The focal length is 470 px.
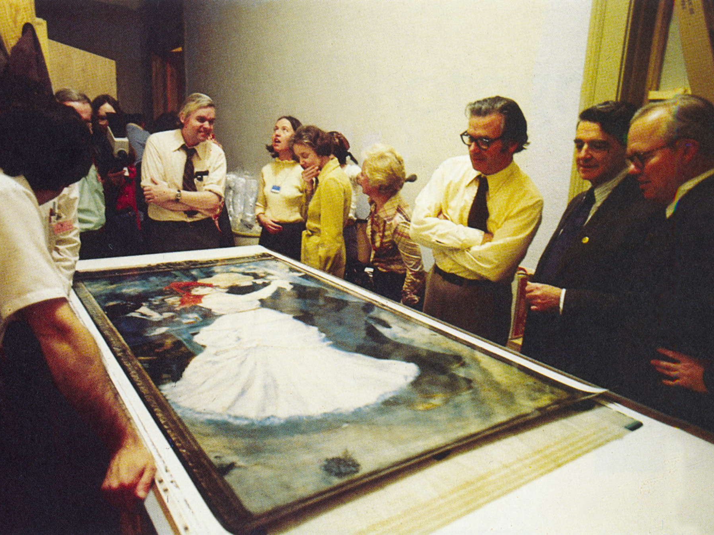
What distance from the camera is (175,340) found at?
4.60ft

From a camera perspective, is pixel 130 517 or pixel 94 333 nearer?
pixel 130 517

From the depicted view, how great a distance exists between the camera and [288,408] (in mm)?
1077

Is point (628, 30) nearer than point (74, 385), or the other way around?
point (74, 385)

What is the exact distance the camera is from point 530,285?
173cm

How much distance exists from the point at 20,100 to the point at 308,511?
193 cm

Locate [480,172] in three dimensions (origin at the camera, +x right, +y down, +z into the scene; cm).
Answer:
(54, -42, 208)

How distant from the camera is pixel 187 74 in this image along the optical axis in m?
6.90

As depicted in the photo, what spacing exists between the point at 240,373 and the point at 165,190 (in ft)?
6.38

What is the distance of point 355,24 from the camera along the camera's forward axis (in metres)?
3.95

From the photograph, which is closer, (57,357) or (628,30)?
(57,357)

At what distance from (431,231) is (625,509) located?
4.50 ft

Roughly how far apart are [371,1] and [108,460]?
3.71 m

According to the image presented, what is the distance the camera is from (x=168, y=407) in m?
1.04

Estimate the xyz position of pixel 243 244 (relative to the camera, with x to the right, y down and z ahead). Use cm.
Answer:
(-103, -21, 424)

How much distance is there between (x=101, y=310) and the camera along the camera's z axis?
5.28ft

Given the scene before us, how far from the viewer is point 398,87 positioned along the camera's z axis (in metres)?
3.63

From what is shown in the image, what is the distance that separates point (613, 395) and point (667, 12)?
74.4 inches

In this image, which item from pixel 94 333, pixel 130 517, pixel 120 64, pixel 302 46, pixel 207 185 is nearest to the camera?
pixel 130 517

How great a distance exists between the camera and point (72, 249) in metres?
1.90

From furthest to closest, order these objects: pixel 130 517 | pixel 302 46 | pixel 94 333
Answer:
pixel 302 46 → pixel 94 333 → pixel 130 517

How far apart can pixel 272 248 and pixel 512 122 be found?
1976mm

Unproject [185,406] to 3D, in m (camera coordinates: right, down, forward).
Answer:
(-0.39, 0.31, 1.05)
